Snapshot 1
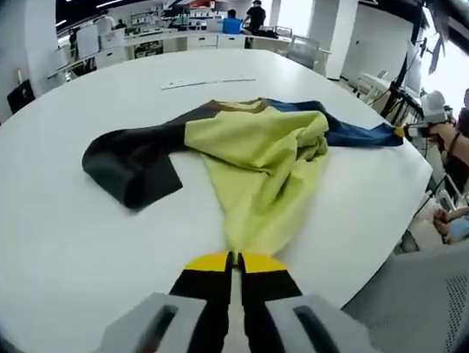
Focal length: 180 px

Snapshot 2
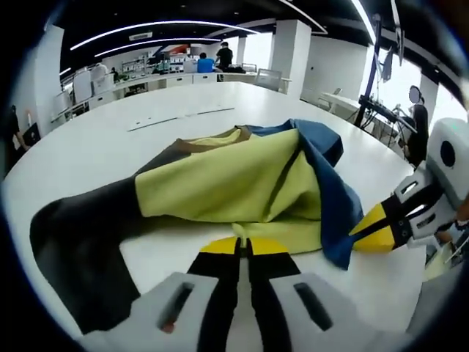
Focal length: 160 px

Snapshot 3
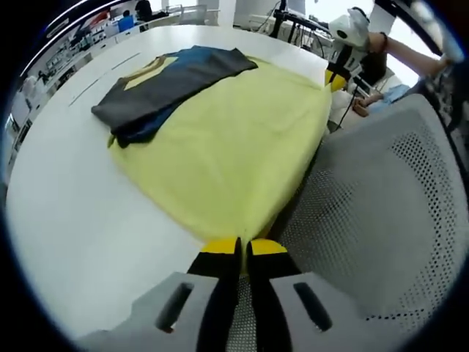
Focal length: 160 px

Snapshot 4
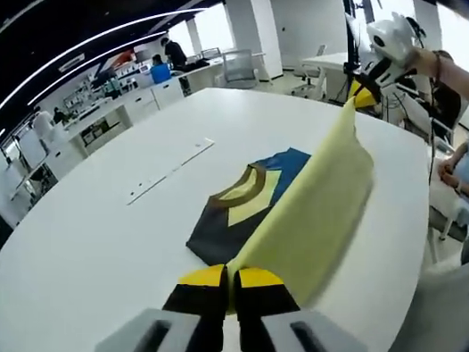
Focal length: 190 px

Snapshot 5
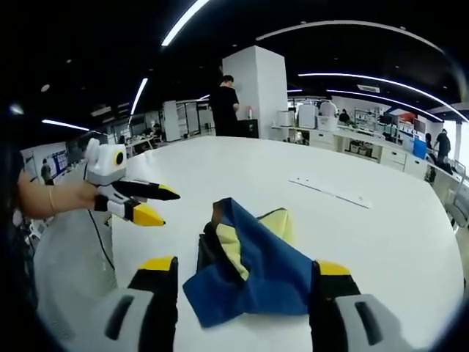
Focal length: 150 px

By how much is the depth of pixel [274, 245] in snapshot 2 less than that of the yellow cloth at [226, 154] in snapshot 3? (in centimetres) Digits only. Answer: 7.4
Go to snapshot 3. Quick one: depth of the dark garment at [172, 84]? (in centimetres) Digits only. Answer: 21.5
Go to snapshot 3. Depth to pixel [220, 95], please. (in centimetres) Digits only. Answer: 21.7
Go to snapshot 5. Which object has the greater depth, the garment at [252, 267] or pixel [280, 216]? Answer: pixel [280, 216]
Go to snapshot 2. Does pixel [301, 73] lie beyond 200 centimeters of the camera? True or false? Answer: True.
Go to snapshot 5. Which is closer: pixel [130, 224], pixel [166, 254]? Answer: pixel [166, 254]
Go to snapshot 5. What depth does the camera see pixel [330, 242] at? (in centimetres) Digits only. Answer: 26.0
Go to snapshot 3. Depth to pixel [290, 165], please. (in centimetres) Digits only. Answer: 15.3
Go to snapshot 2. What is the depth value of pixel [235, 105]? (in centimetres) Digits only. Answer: 44.6
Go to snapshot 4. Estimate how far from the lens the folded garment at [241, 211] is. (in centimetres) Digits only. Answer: 33.0
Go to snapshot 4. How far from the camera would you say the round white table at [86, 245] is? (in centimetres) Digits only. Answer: 33.1
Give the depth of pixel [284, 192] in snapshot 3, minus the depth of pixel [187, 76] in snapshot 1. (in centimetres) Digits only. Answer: -38.8
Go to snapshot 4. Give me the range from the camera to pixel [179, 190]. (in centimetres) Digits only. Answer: 41.8
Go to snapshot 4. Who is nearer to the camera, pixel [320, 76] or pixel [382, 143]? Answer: pixel [382, 143]
